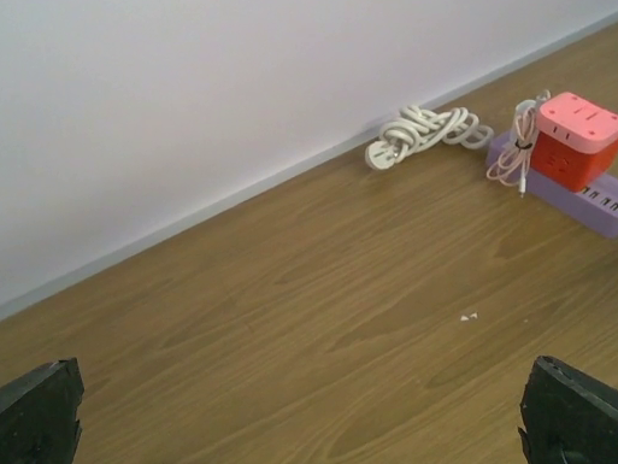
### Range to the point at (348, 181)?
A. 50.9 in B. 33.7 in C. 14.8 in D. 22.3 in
D. 22.3 in

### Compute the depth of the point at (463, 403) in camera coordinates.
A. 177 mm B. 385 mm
B. 385 mm

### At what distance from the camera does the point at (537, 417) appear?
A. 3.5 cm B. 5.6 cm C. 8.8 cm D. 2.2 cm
C. 8.8 cm

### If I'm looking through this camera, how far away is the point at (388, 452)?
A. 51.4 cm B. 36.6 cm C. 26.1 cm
B. 36.6 cm

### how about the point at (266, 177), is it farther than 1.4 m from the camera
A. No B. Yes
A. No

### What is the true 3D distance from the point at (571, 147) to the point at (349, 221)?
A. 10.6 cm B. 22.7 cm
B. 22.7 cm

